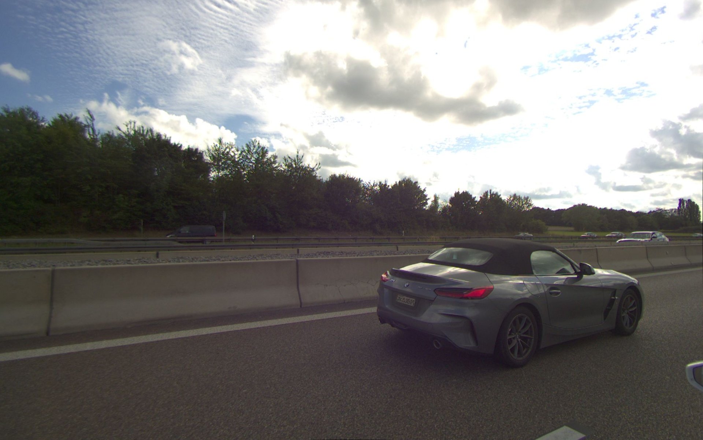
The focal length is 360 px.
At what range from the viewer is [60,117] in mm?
44144

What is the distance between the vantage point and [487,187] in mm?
73234

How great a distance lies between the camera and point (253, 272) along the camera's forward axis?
20.4 ft

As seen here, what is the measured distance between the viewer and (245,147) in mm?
50263

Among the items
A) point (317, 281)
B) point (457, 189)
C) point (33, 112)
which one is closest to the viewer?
point (317, 281)

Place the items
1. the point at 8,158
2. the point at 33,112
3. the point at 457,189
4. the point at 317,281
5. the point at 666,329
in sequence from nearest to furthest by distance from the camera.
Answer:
the point at 317,281, the point at 666,329, the point at 8,158, the point at 33,112, the point at 457,189

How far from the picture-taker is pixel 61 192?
42.1m

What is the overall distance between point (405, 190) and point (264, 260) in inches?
2171

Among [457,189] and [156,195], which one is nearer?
[156,195]

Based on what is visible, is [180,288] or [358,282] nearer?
[358,282]

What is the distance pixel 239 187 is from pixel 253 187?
2886 millimetres

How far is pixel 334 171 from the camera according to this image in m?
56.9

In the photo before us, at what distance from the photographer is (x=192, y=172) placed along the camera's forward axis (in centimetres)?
4545

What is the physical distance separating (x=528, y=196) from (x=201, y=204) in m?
62.7

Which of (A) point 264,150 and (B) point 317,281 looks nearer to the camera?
(B) point 317,281

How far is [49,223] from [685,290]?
48.5 meters

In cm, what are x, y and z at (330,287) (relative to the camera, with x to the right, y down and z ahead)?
(-19, 51, 295)

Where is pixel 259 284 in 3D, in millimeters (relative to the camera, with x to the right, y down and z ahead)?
(-1646, 1031, 6232)

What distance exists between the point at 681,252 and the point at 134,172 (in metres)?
49.2

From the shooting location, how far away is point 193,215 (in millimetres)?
44195

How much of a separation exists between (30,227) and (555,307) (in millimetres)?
47140

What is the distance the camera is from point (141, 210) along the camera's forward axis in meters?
41.8

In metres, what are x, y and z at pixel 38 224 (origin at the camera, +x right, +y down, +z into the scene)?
(-32.03, 0.15, 36.58)
